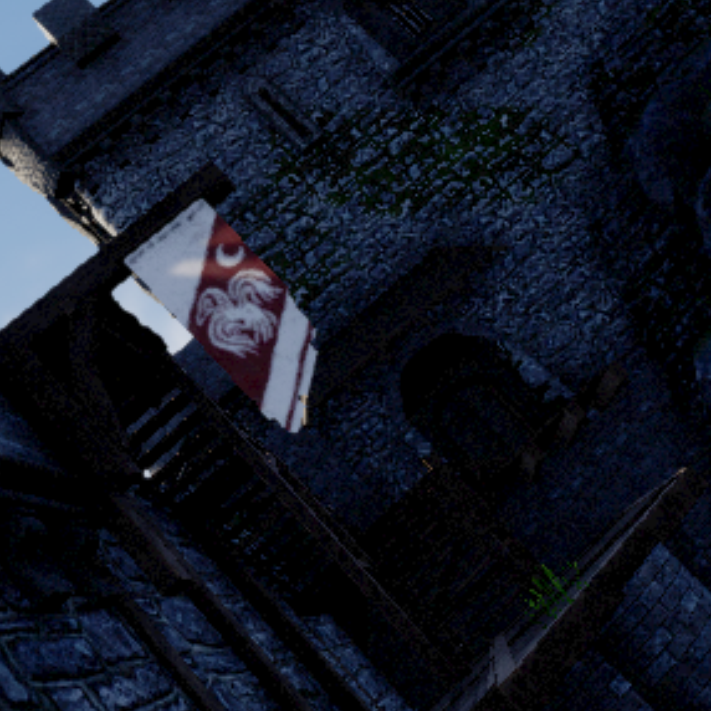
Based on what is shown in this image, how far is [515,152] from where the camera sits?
813 inches

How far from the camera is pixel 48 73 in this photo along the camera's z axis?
2304 cm

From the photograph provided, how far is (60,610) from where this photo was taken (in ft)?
24.0

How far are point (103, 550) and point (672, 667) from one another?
6390 mm

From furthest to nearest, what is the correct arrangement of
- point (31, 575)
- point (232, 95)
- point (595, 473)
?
point (232, 95)
point (595, 473)
point (31, 575)

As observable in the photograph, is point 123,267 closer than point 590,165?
Yes

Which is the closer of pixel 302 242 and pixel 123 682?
pixel 123 682

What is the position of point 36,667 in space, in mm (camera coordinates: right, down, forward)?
(-2324, 2335, 6198)

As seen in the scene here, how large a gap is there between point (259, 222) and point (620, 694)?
16013 millimetres

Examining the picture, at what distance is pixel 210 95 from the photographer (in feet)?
73.7

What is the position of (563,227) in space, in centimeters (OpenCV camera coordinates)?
(531, -322, 1980)

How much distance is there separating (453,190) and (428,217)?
3.24ft

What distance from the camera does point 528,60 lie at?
21406 millimetres

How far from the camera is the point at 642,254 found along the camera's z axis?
18.7 m

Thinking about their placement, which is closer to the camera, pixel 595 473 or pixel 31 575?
pixel 31 575

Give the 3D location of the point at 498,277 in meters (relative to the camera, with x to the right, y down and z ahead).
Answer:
(3.63, -1.93, 19.68)

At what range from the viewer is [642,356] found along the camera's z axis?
18462 millimetres

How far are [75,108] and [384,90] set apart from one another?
315 inches

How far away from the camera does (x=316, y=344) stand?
1992 centimetres

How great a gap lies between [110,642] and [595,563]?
6270 mm

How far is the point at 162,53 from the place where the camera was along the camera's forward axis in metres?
22.7

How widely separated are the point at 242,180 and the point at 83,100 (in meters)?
4.71

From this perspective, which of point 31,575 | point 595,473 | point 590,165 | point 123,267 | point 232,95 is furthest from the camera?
point 232,95
